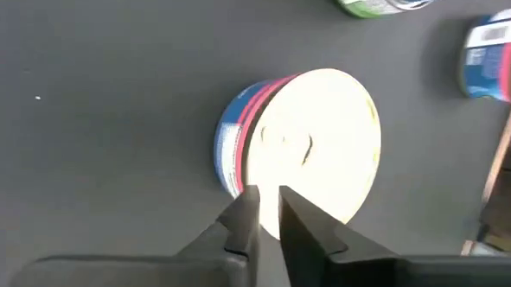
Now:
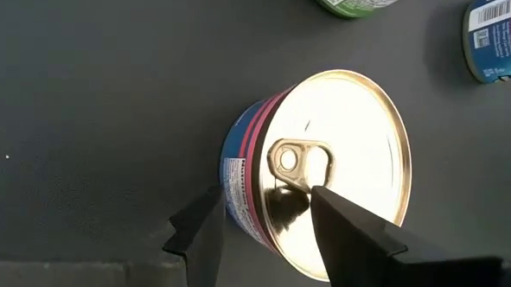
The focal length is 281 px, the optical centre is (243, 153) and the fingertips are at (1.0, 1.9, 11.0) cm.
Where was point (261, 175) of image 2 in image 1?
[251, 148]
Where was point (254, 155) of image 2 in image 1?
[248, 131]
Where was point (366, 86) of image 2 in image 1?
[357, 90]
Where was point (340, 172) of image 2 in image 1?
[316, 155]
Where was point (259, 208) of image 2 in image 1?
[244, 174]
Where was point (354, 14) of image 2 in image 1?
[363, 15]
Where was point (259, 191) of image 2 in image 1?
[247, 161]
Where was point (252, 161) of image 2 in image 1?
[245, 136]
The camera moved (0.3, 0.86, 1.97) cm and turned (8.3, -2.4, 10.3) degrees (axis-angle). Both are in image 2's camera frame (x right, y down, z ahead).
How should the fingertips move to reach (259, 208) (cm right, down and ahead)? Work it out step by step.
In image 1: (244, 174)
Lens distortion: small
Without the rotation = (244, 174) rotated by (-8.3, 2.4, -10.3) degrees = (263, 214)
Shift in y = 214 − 208 = 6 px, too small to triangulate
Estimated depth ≈ 9.8 cm
Right of the camera = (x − centre x) × depth ÷ focal length = (259 − 243) × 9.8 ÷ 281 = 0.6 cm
Down from the camera = (y − centre y) × depth ÷ focal length = (208 − 153) × 9.8 ÷ 281 = 1.9 cm
Offset = (right, down, depth) − fingertips = (0.6, 1.9, 9.8) − (1.0, 1.9, 11.0) = (-0.4, 0.0, -1.2) cm
Between the fingers? yes
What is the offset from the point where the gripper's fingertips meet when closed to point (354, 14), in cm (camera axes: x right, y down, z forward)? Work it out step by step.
In image 1: (363, 15)
Lens distortion: small
Without the rotation = (363, 15) rotated by (-8.3, 2.4, -10.3) degrees = (347, 42)
Shift in y = 42 − 14 = 28 px
Pixels from centre = 42 − 153 = -111 px
Depth = (focal length × move down − pixels from centre × move ahead) ÷ shift = (281 × 0.86 − (-111) × 1.97) ÷ 28 = (241.66 − (-218.67)) ÷ 28 = 460.33 ÷ 28 = 16.4 cm
Right of the camera = (x − centre x) × depth ÷ focal length = (354 − 243) × 16.4 ÷ 281 = 6.5 cm
Down from the camera = (y − centre y) × depth ÷ focal length = (14 − 153) × 16.4 ÷ 281 = -8.1 cm
Offset = (right, down, depth) − fingertips = (6.5, -8.1, 16.4) − (1.0, 1.9, 11.0) = (5.5, -10.0, 5.4) cm
Between the fingers? no
